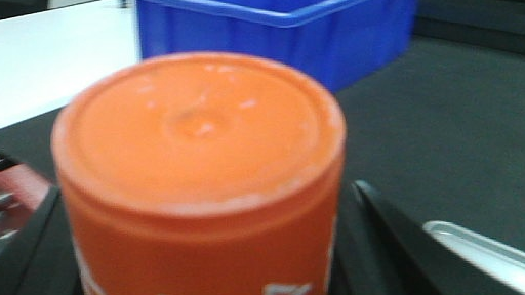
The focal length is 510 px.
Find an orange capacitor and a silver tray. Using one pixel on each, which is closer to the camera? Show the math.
Orange capacitor: at (199, 188), depth ≈ 7.0 cm
Silver tray: at (479, 249), depth ≈ 50.5 cm
Depths: 7.0 < 50.5
Closer to the camera: orange capacitor
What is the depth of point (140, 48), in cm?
92.3
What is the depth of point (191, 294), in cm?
7.1
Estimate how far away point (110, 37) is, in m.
1.349
